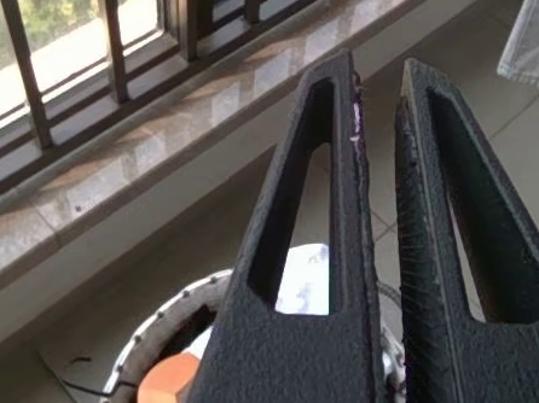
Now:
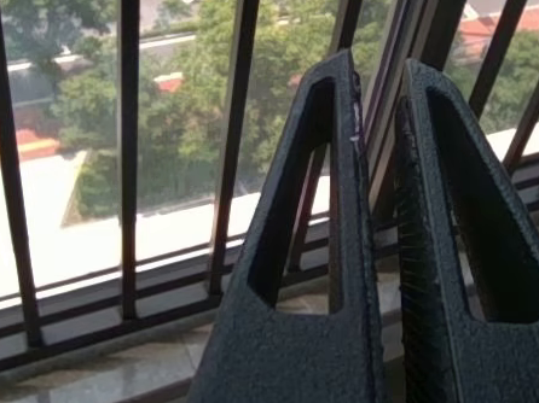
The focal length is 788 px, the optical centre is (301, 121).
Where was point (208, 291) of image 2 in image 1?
[41, 147]
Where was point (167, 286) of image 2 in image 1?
out of view
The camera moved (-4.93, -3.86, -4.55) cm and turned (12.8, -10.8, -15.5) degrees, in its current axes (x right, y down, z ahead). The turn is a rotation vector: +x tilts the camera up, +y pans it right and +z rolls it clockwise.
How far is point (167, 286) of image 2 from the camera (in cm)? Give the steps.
Match in image 1: out of view, so can't triangulate
Depth by eye ≈ 118.0 cm
